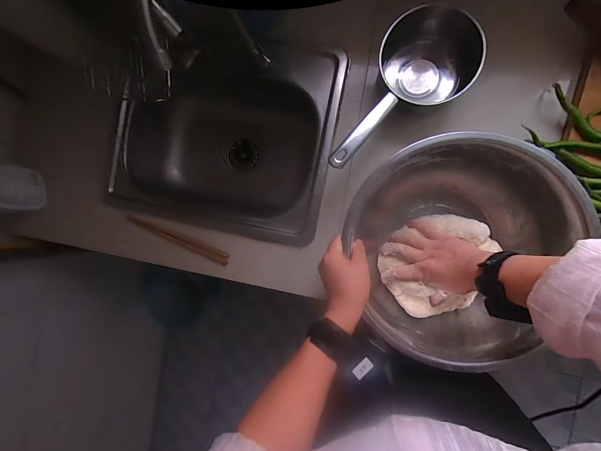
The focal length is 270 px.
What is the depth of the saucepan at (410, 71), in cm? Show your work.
Endpoints: (329, 157), (485, 60)
Physical size ≈ 29.8 cm
Size in the image = sqrt((485 - 329)^2 + (157 - 60)^2) = 184 px
Distance from the camera = focal length * physical size / size in the image = 270 * 29.8 / 184 = 43.7 cm
